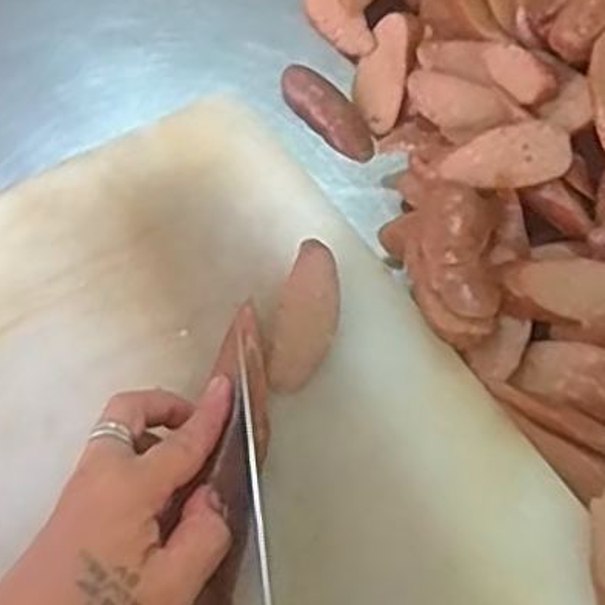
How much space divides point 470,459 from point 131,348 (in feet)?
0.590

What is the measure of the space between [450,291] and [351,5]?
23.8cm

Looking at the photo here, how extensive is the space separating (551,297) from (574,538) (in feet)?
0.379

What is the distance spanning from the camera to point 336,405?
0.478m

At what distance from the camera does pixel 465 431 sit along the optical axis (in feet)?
1.575

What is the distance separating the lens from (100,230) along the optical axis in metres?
0.522

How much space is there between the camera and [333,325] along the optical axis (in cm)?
49.3

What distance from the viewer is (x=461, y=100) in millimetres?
576

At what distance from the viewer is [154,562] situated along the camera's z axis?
0.375 meters

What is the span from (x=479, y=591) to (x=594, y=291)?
15.9cm

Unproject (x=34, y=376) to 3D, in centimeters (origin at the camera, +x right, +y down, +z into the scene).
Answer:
(-13.9, 3.7, 48.1)

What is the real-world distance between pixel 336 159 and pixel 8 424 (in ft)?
0.846

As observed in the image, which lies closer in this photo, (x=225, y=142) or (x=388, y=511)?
(x=388, y=511)

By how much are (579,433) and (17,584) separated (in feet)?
0.883

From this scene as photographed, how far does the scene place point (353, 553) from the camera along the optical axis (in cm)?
44.9

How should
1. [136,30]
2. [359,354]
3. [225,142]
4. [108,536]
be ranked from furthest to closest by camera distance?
[136,30], [225,142], [359,354], [108,536]

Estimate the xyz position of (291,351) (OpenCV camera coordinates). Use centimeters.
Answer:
(-0.6, 2.4, 48.5)

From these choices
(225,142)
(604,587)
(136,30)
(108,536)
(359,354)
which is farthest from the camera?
(136,30)

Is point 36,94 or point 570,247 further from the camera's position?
point 36,94

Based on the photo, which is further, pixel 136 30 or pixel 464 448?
pixel 136 30

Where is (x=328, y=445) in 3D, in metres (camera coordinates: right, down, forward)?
(0.012, 0.068, 0.470)

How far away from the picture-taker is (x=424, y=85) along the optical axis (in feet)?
1.909

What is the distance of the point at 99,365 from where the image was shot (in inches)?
19.11
